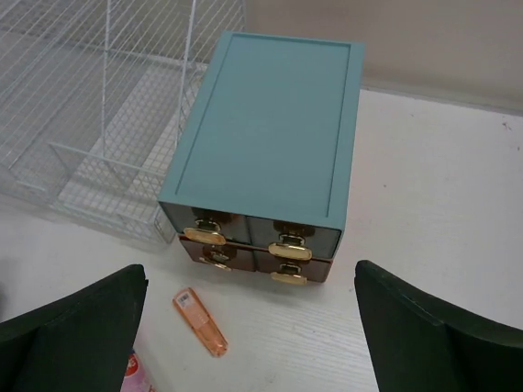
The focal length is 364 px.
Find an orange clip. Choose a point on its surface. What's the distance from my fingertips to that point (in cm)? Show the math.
Where the fingertips would meet: at (249, 270), depth ≈ 14.9 cm
Orange clip: at (202, 324), depth ≈ 39.8 cm
Ahead = object depth - fingertip depth = 39.8 - 14.9 = 24.9 cm
Right of the fingertips ≈ -6.1 cm
Down from the fingertips ≈ 9.2 cm
Straight-line distance = √(ahead² + right² + down²) = √(24.9² + (-6.1)² + 9.2²) = 27.2 cm
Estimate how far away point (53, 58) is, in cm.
62.8
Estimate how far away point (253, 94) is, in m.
0.368
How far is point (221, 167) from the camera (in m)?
0.329
